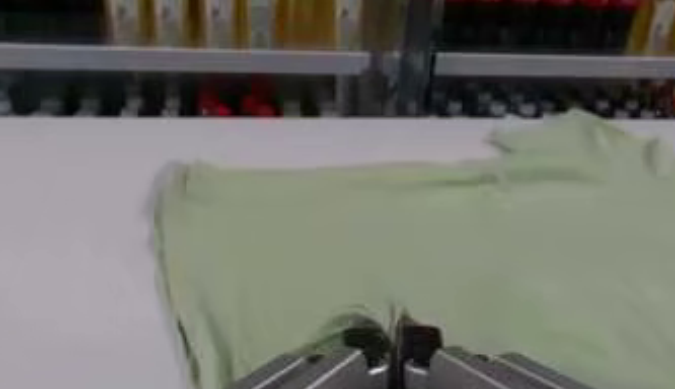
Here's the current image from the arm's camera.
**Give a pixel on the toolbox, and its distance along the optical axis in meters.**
I can't spot any toolbox.

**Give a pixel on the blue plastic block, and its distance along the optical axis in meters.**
There isn't a blue plastic block in this view.

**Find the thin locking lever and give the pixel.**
I can't see the thin locking lever here.

